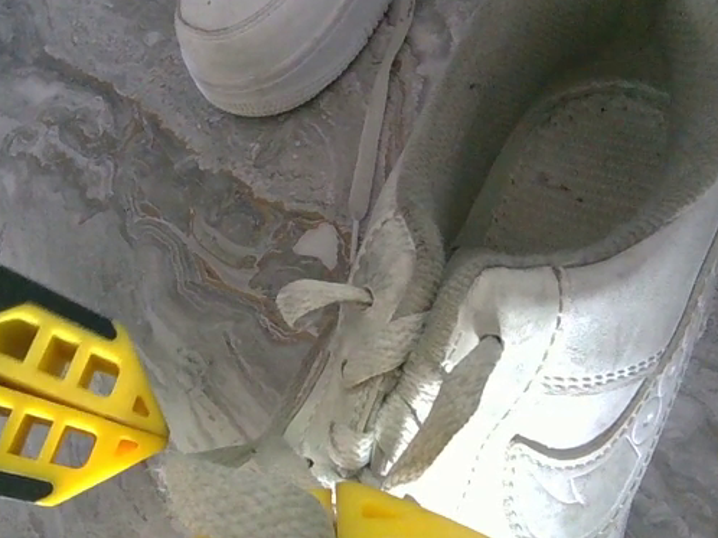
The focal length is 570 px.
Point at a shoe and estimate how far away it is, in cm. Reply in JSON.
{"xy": [271, 28], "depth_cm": 22.6}
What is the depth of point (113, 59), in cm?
32.4
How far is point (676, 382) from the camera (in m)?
0.121
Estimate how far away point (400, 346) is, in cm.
9.8
